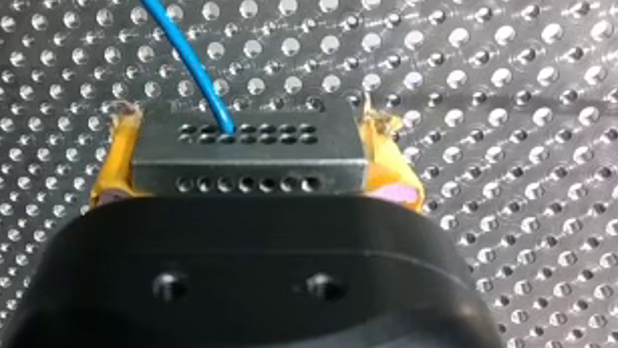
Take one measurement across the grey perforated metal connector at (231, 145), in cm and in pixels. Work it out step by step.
Real size ≈ 4.6 cm
Endpoints: (135, 145), (363, 145)
Apparent size = 363 - 135 = 228 px
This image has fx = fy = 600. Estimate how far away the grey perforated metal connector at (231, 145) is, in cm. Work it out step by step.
Depth = focal length · real size / apparent size = 600 · 4.6 / 228 = 12.1 cm
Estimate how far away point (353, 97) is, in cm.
31.4
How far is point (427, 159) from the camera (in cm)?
31.9
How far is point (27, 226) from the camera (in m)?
0.411
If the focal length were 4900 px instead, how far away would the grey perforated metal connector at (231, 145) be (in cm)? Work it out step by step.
Depth = focal length · real size / apparent size = 4900 · 4.6 / 228 = 98.9 cm
